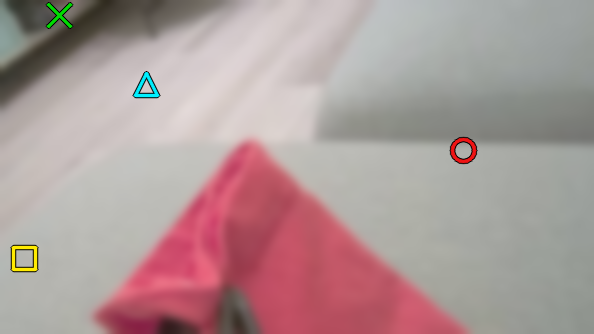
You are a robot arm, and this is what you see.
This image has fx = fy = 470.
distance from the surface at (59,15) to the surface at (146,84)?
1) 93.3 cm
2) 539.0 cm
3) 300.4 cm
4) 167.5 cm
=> 1)
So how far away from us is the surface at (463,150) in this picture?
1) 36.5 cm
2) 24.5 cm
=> 1)
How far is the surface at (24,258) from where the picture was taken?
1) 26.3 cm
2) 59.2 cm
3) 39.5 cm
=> 3)
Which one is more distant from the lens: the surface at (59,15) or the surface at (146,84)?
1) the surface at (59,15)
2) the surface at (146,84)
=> 1)
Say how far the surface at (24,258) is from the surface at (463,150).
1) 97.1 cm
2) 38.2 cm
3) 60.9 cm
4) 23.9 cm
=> 2)
